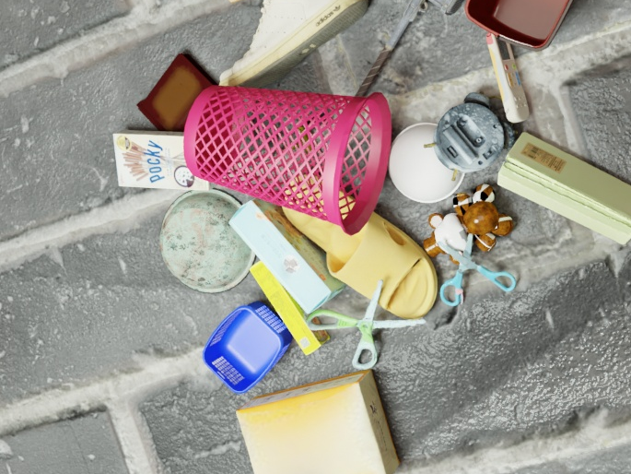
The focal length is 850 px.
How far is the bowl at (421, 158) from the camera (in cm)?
114.1
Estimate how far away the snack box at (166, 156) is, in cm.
123.7
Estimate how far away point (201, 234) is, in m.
1.21
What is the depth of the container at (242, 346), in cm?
121.5
